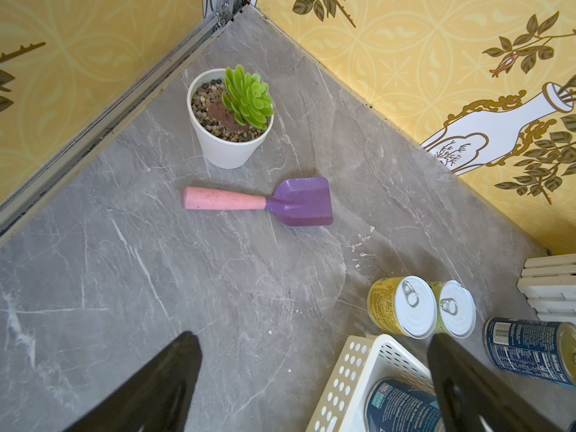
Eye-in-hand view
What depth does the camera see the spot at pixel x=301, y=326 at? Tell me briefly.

The range from the camera to the spot at pixel x=301, y=326 is 32.6 centimeters.

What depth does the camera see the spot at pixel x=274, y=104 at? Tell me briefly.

The range from the camera to the spot at pixel x=274, y=104 is 40.1 centimeters.

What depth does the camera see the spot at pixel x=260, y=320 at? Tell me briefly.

The range from the camera to the spot at pixel x=260, y=320 is 31.2 centimeters.

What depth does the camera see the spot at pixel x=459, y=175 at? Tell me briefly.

The range from the camera to the spot at pixel x=459, y=175 is 53.6 centimeters.

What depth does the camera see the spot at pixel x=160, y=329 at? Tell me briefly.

The range from the camera to the spot at pixel x=160, y=329 is 28.0 centimeters.

